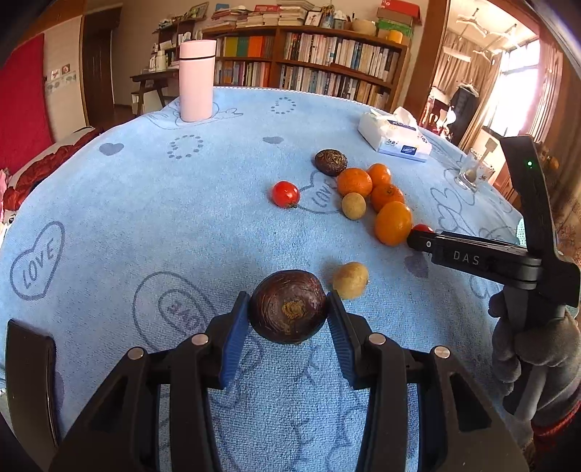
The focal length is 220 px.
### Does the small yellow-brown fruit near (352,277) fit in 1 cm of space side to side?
no

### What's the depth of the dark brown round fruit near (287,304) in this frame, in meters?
Its depth is about 0.107 m.

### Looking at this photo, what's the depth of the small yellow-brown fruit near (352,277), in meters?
Looks like 0.148 m.

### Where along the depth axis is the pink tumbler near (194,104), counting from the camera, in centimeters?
Approximately 32.1 cm.

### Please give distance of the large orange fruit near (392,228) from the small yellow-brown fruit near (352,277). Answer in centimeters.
Roughly 7.4 cm in a straight line.

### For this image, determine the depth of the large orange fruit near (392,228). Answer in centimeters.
The camera is 18.8 cm from the large orange fruit near (392,228).

